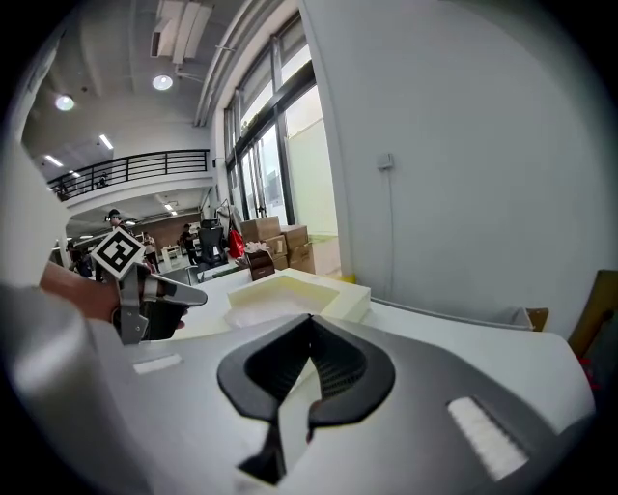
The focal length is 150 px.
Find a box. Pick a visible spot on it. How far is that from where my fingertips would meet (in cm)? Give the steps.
Where the fingertips would meet: pixel (302, 312), depth ≈ 10.7 cm
Box: pixel (261, 229), depth ≈ 107.6 cm
Forward = object depth - fingertip depth = 107.6 - 10.7 = 96.9 cm
Right of the fingertips ≈ -37.8 cm
Down from the fingertips ≈ -15.8 cm
Distance = sqrt(forward^2 + right^2 + down^2) = sqrt(96.9^2 + (-37.8)^2 + (-15.8)^2) = 105.2 cm
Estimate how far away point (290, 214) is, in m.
1.828
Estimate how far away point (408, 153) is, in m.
0.588
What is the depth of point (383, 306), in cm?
32.7
